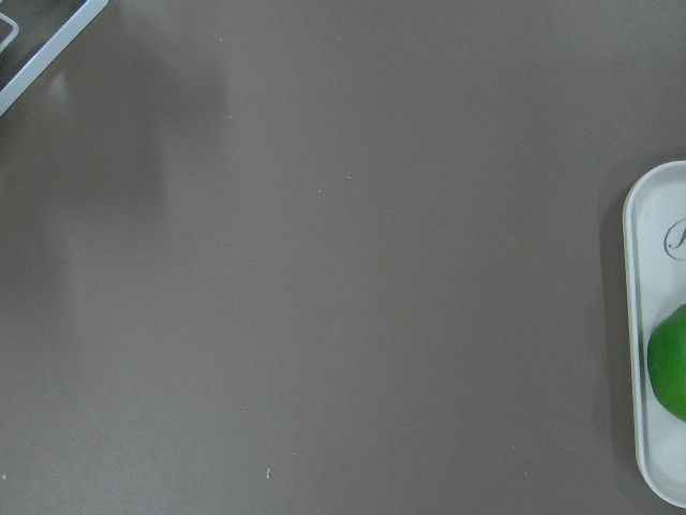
distance from camera to the spot at pixel <541, 58> ... 0.32 metres
dist the spot at pixel <541, 58> to the spot at pixel <428, 362> ... 0.21 metres
the spot at pixel <428, 362> depth estimate ... 0.33 metres
the spot at pixel <49, 271> depth ... 0.34 metres
the spot at pixel <357, 441> distance from lens ... 0.34 metres
the spot at pixel <188, 438> z distance from camera ... 0.34 metres
